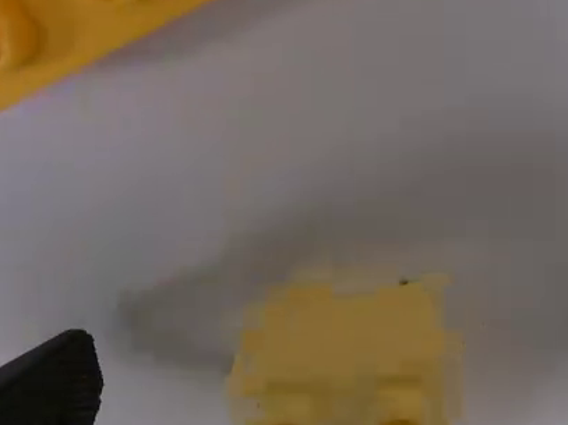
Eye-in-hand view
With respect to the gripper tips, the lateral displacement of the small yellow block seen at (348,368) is 0.2cm to the left.
